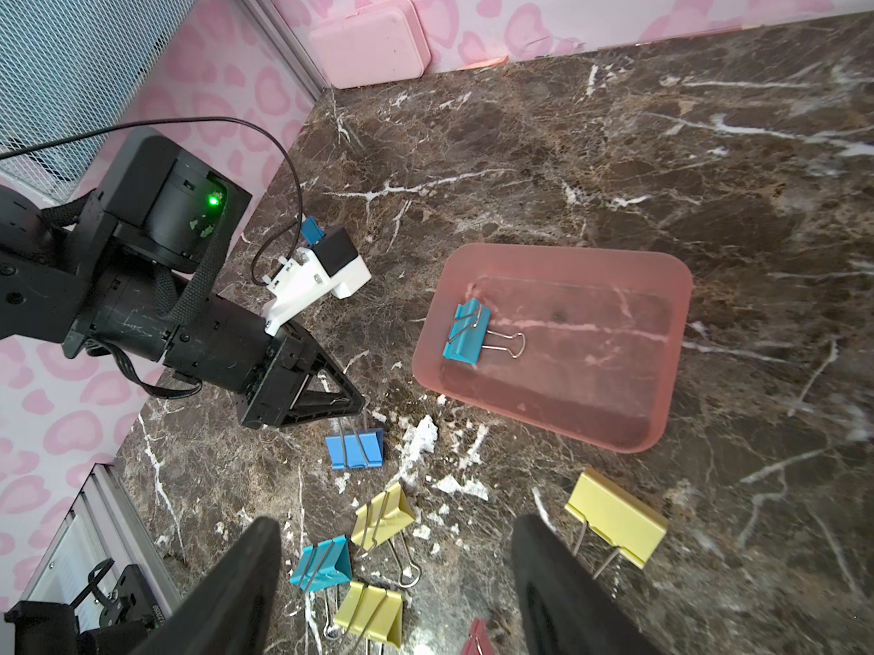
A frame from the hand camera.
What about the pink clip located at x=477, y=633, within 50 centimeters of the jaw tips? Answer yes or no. Yes.
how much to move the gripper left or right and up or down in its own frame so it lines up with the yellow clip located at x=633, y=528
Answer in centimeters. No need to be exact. In the tool frame, pointing the fingers straight at the yellow clip located at x=633, y=528 calls for a shift of 15 centimeters to the right and 12 centimeters down.
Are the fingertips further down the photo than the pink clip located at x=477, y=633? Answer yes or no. No.
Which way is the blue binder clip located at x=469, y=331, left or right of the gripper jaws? Right, that's it.
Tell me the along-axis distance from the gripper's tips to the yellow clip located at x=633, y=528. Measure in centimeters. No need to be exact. Around 9 centimeters to go.
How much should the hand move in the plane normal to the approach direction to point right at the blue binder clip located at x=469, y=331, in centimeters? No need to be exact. Move 7 centimeters to the right and 6 centimeters down.
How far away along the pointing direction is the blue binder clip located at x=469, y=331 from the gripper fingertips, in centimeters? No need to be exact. Something like 23 centimeters.
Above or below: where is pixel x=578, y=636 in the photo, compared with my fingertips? In the photo, pixel x=578, y=636 is below the fingertips.
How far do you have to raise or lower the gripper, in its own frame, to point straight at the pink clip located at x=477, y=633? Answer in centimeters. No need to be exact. For the arm to point straight at the pink clip located at x=477, y=633, its up/down shift in the gripper frame is 19 centimeters down.
